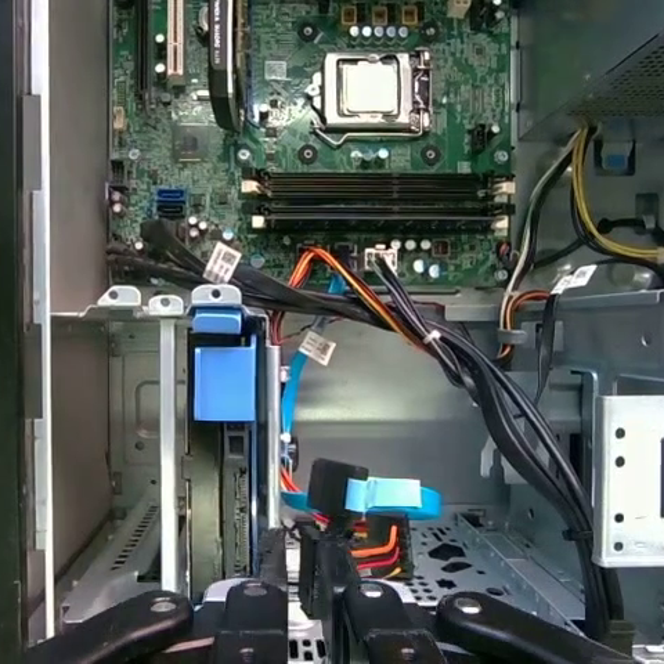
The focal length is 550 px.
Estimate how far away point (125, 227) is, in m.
0.33
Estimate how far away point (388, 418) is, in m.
0.35
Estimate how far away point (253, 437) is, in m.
0.20
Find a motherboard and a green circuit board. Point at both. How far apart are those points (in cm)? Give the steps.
Motherboard: pixel (284, 127), depth ≈ 33.2 cm
Green circuit board: pixel (169, 144), depth ≈ 33.1 cm
Offset across the image ≈ 7.0 cm
Depth offset = 33.2 − 33.1 = 0.1 cm
Straight-line distance = √(offset across the image² + depth offset²) = √(7.0² + 0.1²) = 7.0 cm
